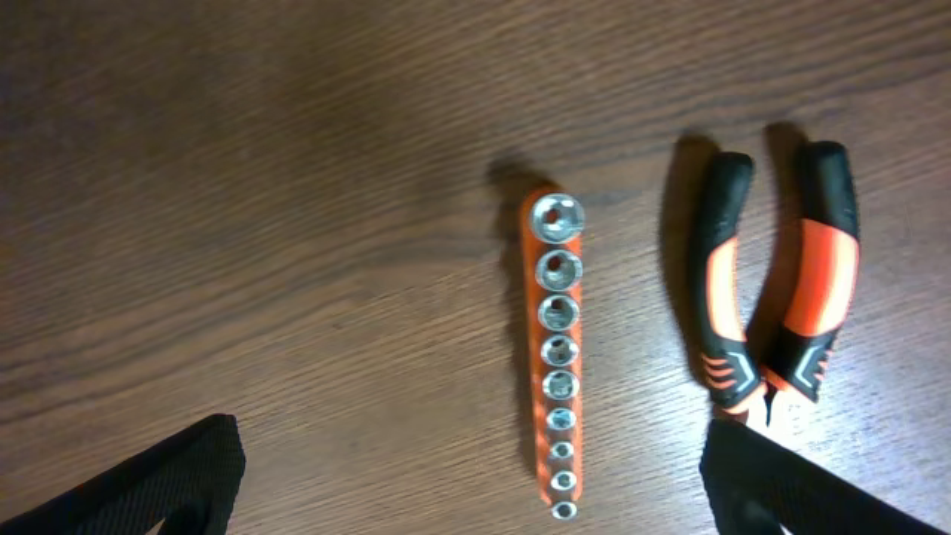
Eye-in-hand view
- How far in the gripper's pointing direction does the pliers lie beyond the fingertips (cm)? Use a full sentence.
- Measured along the approach axis, the fingertips are short of the pliers by 6.6 centimeters.
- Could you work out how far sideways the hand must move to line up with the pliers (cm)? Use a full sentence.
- Laterally, the pliers lie away from the gripper tips by 11.2 centimeters right.
